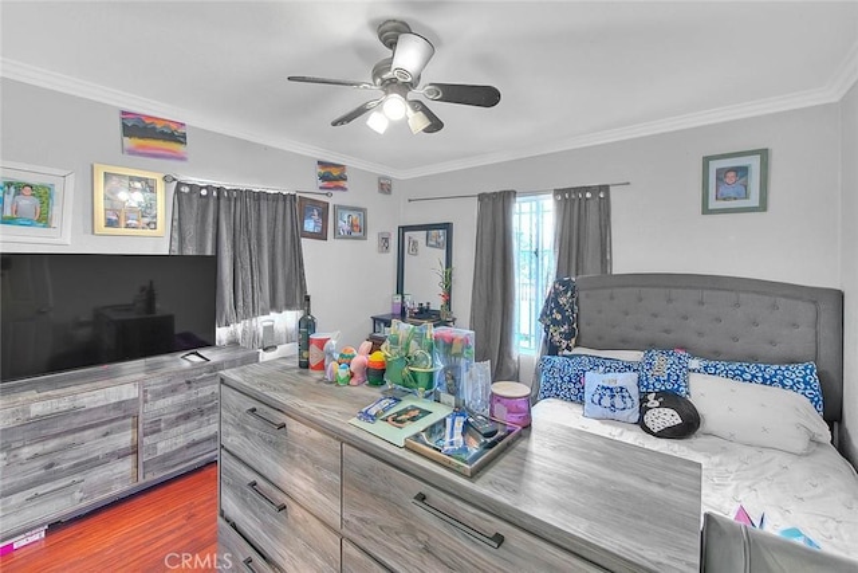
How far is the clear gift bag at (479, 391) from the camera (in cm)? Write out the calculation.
Endpoints: (479, 361), (479, 413)
True size ~ 16.6 cm
Apparent size = 413 - 361 = 52 px
Focal length ~ 380 px
Distance from the camera = focal length * true size / apparent size = 380 * 16.6 / 52 = 121.3 cm
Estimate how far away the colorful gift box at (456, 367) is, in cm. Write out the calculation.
Endpoints: (454, 327), (454, 407)
True size ~ 26.8 cm
Apparent size = 407 - 327 = 80 px
Distance from the camera = focal length * true size / apparent size = 380 * 26.8 / 80 = 127.3 cm
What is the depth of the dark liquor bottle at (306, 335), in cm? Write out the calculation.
Endpoints: (307, 294), (307, 369)
True size ~ 32.4 cm
Apparent size = 369 - 294 = 75 px
Distance from the camera = focal length * true size / apparent size = 380 * 32.4 / 75 = 164.2 cm
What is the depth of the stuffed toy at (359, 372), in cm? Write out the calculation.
Endpoints: (359, 354), (357, 386)
True size ~ 12.3 cm
Apparent size = sqrt((359 - 357)**2 + (386 - 354)**2) = 32 px
Distance from the camera = focal length * true size / apparent size = 380 * 12.3 / 32 = 146.1 cm
